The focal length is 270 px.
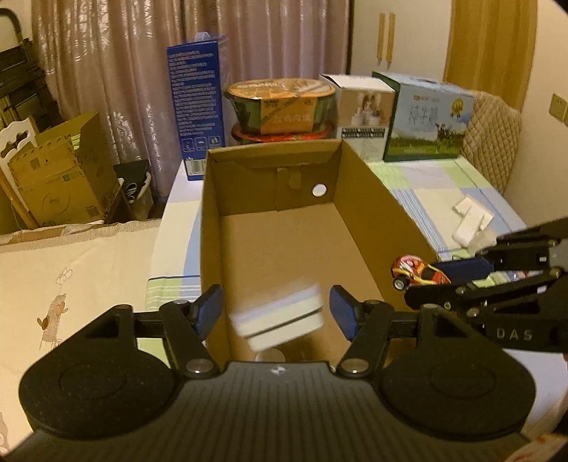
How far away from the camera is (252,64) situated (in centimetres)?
126.2

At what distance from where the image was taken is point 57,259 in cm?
70.8

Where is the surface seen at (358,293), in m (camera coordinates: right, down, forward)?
(0.109, 0.092, 0.339)

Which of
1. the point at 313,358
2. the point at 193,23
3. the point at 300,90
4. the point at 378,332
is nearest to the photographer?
the point at 378,332

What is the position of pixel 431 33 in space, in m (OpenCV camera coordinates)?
(0.499, -0.617, 0.578)

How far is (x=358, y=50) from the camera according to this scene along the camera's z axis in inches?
43.76

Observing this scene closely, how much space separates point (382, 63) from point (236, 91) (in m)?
0.86

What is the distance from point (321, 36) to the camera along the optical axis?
1184 millimetres

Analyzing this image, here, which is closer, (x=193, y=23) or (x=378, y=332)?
(x=378, y=332)

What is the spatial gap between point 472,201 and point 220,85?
1.911 feet

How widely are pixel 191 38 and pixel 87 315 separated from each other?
4.185 feet

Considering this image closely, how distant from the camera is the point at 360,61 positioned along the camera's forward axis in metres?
1.13

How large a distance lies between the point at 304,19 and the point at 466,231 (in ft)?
4.20

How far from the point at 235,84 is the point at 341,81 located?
0.22 metres

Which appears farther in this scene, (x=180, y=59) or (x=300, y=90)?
(x=300, y=90)

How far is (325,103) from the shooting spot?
45.2cm

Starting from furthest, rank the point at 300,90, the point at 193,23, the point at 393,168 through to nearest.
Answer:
the point at 193,23 > the point at 393,168 > the point at 300,90

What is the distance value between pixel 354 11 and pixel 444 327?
1.52 meters

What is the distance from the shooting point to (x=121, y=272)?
0.68 meters

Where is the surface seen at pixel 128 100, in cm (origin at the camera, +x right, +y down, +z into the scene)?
(-87.5, -72.6, 125.0)

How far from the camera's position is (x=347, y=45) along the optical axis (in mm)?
1179

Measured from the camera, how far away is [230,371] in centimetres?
5.8

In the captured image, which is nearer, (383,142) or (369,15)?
(383,142)
